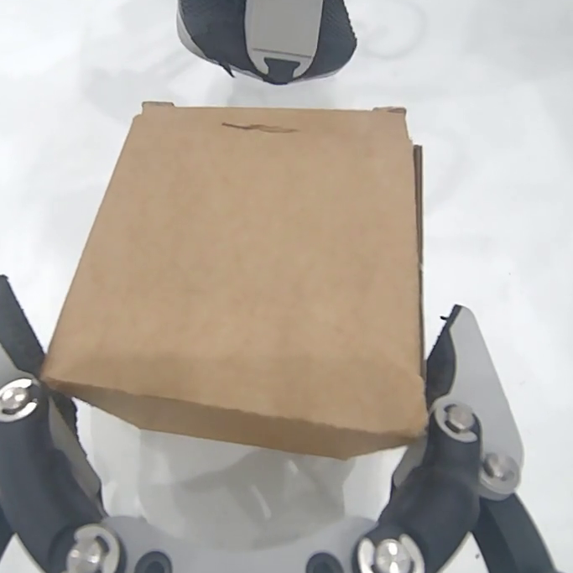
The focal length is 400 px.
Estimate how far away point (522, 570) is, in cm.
6.6
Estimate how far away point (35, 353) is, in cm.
9.3
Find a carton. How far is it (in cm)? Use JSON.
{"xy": [252, 245], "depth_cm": 9.8}
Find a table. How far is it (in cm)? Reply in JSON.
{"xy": [572, 218], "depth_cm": 19.0}
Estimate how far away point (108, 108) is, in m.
0.233
